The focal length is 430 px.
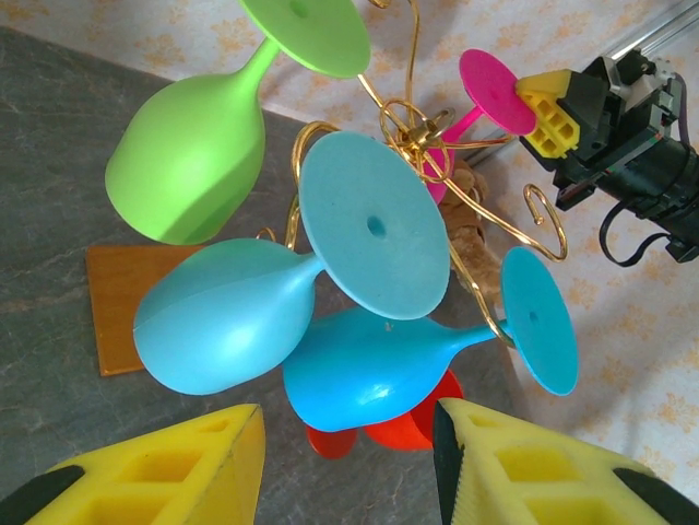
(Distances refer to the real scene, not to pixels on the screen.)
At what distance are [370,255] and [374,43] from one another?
0.533 meters

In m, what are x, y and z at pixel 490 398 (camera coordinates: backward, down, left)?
(-0.738, 0.233, -0.253)

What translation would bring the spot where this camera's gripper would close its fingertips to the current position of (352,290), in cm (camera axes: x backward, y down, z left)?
(-4.3, -2.6, -0.1)

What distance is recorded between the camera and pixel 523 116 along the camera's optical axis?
31.7cm

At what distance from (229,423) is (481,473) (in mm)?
45

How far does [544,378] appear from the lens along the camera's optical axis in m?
0.189

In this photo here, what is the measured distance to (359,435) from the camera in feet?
1.758

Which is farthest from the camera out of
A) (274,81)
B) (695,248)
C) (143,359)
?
(274,81)

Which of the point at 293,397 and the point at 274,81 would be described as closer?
the point at 293,397

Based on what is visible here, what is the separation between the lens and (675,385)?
2.137ft

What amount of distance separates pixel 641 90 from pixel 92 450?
1.770 feet

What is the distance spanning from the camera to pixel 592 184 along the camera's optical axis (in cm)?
34.0

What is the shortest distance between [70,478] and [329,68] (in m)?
0.162

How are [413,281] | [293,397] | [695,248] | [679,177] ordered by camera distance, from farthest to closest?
[695,248], [679,177], [293,397], [413,281]

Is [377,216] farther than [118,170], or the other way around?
[118,170]

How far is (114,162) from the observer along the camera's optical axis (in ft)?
0.852

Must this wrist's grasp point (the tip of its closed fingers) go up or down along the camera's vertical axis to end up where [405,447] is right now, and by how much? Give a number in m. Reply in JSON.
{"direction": "down", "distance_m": 0.138}

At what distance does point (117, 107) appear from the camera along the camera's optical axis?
1.640 ft

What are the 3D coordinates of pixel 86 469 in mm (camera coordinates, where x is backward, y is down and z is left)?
(-65, 32, 39)

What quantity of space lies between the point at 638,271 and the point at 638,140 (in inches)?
19.67

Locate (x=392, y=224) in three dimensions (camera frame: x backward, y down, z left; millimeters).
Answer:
(-168, -15, -19)

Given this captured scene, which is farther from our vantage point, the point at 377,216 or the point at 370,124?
the point at 370,124

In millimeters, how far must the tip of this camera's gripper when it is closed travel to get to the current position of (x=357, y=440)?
474

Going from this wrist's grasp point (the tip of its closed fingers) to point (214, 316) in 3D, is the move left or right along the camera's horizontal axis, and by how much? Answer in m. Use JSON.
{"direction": "left", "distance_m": 0.063}

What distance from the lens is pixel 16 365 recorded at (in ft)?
1.147

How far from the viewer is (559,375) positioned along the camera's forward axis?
201 millimetres

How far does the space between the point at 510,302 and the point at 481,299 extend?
0.014 m
